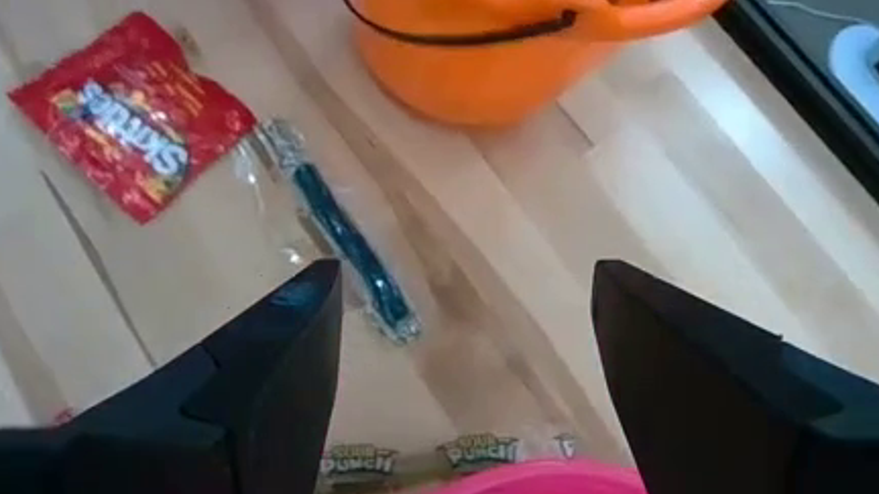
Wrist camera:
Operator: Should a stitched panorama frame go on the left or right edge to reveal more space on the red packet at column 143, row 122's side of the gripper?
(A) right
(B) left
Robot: B
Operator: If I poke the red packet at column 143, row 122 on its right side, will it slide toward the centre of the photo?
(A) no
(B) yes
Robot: A
